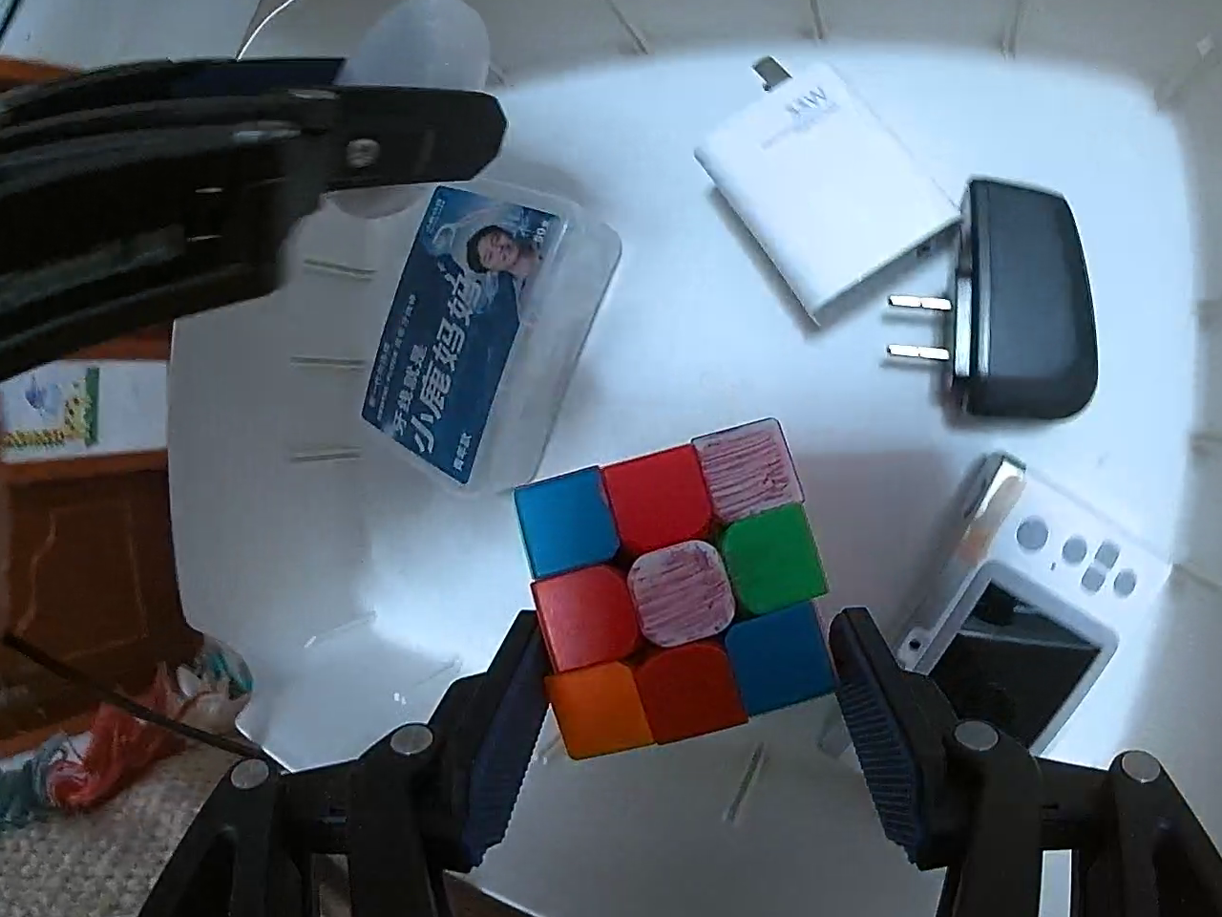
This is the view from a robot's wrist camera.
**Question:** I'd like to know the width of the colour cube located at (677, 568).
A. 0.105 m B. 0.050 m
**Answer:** B.

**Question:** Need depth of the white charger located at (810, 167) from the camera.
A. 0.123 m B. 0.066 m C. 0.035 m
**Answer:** A.

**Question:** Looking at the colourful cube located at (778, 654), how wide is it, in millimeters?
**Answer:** 17 mm

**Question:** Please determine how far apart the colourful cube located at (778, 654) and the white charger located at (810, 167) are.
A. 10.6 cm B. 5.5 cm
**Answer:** A.

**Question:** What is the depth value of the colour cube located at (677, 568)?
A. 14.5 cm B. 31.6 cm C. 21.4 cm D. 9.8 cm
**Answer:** D.

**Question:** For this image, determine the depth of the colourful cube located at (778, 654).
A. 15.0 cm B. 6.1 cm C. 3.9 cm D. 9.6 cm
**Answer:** D.

